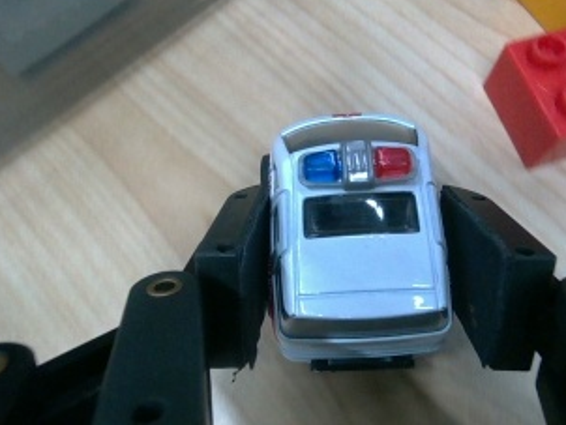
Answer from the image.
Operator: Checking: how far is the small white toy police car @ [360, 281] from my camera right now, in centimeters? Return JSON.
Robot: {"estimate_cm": 7.2}
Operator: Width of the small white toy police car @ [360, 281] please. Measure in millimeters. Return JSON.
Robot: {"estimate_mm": 32}
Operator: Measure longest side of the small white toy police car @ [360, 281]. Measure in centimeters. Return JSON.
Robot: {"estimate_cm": 5.0}
